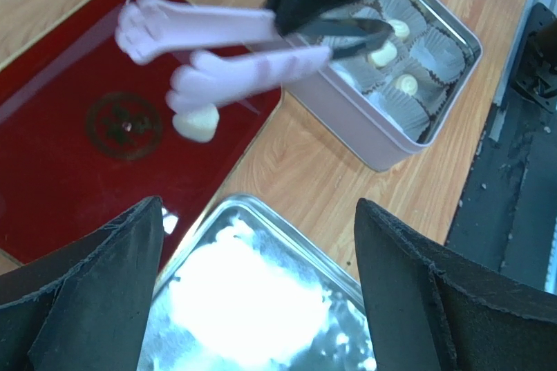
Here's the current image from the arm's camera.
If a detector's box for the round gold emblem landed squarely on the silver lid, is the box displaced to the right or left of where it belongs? right
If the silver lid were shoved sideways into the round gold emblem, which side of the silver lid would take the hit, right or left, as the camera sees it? left
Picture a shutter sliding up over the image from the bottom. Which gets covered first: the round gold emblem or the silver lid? the silver lid
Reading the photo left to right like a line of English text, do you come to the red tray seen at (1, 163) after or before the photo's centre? before
